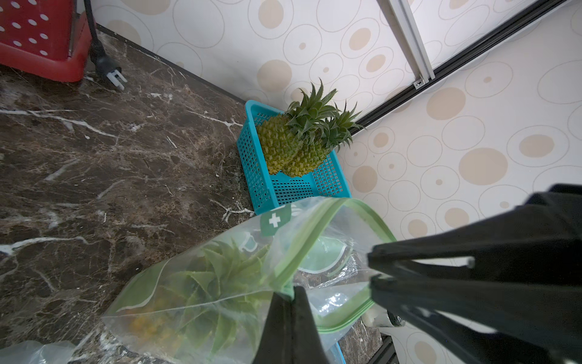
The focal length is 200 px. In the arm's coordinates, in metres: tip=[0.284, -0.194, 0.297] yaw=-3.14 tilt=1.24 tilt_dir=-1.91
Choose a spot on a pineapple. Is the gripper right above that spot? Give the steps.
Pineapple: pixel (283, 133)
Spot straight below the gripper: (131, 324)
Offset right in the picture ≈ 0.127 m
Offset up in the picture ≈ 0.322 m
Picture right, in the arm's axes = (cos(yaw), sin(yaw)) = (cos(-3.14), sin(-3.14)) = (-1.000, -0.002)
Picture up, in the arm's axes = (-sin(yaw), cos(yaw)) = (0.002, -1.000)
Move = offset right * picture right + offset up * picture up = 0.127 * (-1.000, -0.002) + 0.322 * (0.002, -1.000) = (-0.126, -0.322) m
Target = tip + move = (0.284, -0.194) + (-0.126, -0.322) = (0.158, -0.516) m
Length of the move = sqrt((-0.126)^2 + (-0.322)^2) = 0.346 m
Lined up (within 0.02 m)? 0.346 >= 0.02, so no
